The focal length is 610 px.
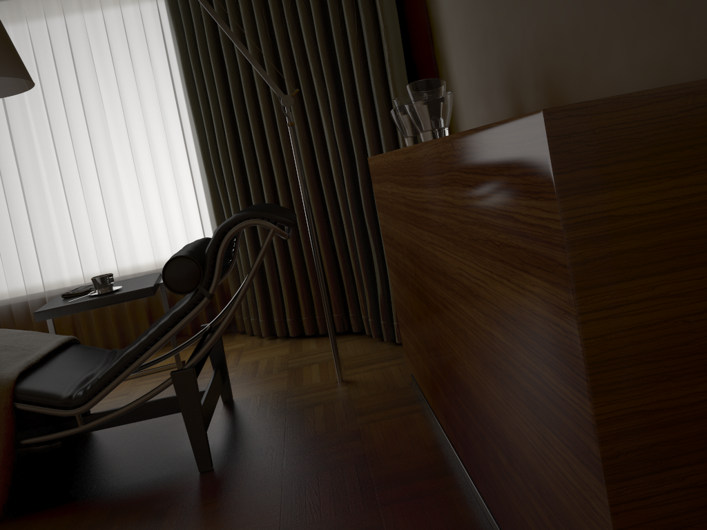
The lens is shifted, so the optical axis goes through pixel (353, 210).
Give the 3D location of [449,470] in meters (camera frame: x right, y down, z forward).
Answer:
(0.27, 0.72, 1.69)

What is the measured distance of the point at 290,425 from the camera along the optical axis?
220 centimetres

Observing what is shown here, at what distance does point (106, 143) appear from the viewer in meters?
3.66

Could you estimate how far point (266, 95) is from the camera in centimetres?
323

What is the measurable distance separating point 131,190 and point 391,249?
86.2 inches

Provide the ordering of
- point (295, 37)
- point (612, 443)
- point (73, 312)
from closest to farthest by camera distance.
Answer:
1. point (612, 443)
2. point (73, 312)
3. point (295, 37)

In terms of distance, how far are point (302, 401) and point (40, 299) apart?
2.14 metres

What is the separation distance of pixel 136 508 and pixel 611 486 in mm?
1571

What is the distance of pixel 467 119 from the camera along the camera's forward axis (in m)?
2.46

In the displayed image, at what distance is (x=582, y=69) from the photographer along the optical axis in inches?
57.2

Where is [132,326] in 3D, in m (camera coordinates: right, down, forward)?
(-1.35, 0.71, 3.72)

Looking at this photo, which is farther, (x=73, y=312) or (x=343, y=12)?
(x=343, y=12)

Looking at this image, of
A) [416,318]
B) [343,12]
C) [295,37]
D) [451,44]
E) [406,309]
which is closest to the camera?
[416,318]

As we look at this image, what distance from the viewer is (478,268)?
1.04 meters

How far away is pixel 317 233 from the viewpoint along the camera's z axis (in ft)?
10.6

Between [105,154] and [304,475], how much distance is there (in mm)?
2556

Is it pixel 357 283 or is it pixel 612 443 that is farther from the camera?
pixel 357 283

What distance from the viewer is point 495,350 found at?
104 centimetres

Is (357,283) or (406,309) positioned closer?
(406,309)

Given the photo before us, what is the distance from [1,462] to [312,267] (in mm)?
1697

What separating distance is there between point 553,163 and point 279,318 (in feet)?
9.45

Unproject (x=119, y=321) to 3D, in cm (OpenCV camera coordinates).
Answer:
(-144, 68, 374)

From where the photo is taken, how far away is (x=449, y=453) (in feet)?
5.86
